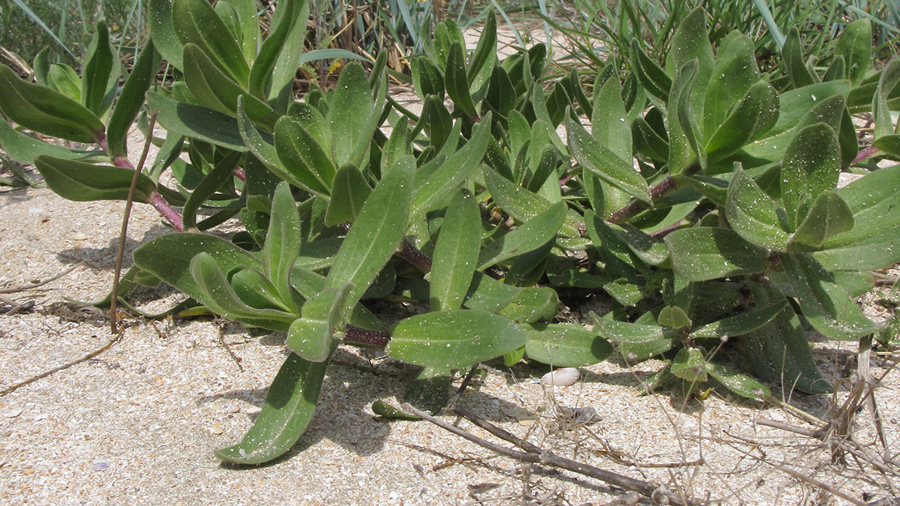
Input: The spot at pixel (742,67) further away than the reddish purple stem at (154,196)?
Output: no
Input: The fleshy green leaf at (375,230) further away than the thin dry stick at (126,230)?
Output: no
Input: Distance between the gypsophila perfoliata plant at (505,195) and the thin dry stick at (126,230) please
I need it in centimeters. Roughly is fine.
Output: approx. 17 centimeters
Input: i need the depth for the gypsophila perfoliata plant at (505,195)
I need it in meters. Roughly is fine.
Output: approx. 0.42 meters
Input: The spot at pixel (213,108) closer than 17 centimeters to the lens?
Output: no
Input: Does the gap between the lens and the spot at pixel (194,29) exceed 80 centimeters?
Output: no
